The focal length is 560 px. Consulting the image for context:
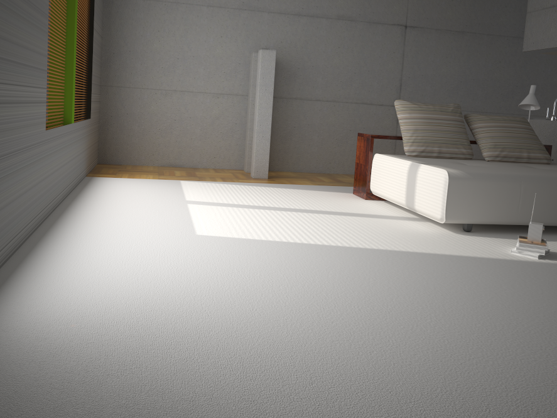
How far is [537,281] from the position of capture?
11.1 ft

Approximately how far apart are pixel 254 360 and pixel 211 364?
6.5 inches

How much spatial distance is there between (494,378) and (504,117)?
15.7 feet

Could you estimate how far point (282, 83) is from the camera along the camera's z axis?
8.07 m

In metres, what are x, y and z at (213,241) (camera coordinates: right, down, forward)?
(-0.44, 0.22, 3.81)

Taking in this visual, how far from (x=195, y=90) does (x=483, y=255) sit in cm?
509

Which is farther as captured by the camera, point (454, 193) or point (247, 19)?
point (247, 19)

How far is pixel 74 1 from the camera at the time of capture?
16.1 ft

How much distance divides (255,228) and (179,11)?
4.54 meters

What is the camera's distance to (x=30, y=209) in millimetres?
3556

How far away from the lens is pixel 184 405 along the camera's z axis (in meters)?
1.76

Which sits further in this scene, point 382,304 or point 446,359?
point 382,304

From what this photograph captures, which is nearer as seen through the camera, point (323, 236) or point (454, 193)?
point (323, 236)

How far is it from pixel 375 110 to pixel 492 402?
6.92 m

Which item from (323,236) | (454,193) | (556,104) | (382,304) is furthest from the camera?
(556,104)

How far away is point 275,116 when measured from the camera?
8144 millimetres

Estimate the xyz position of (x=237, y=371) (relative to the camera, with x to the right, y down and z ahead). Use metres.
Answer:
(-0.14, 0.57, 2.00)

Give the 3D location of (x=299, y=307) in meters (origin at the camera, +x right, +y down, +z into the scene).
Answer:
(0.10, 0.46, 2.68)

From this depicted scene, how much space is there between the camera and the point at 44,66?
146 inches

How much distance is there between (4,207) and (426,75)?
7.06 m

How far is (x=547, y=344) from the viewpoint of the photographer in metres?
2.46

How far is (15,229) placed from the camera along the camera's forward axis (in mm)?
3191

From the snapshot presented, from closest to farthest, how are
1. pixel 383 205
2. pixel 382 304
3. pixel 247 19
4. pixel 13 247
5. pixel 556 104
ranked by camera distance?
pixel 382 304
pixel 13 247
pixel 383 205
pixel 247 19
pixel 556 104
